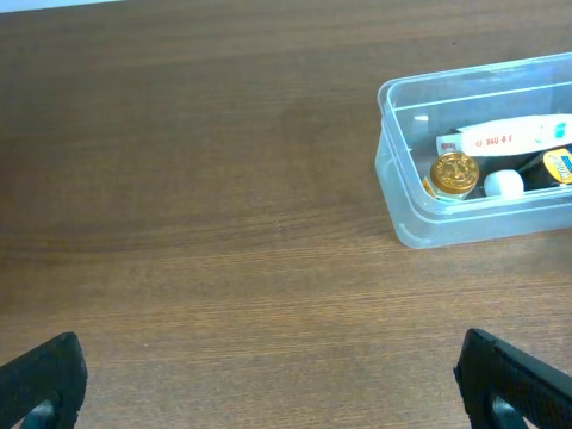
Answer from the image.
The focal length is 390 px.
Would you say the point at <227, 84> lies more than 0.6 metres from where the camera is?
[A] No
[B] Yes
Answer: A
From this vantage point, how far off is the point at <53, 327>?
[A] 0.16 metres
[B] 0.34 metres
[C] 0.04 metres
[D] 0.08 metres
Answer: B
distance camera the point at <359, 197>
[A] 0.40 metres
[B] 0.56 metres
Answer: A
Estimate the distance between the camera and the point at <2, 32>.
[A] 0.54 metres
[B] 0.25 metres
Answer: A
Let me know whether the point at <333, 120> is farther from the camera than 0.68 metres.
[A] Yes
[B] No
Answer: B
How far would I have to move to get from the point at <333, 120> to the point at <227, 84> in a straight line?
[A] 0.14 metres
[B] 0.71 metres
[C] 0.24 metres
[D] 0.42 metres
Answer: A
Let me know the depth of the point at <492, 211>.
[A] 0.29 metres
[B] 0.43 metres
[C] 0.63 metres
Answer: A
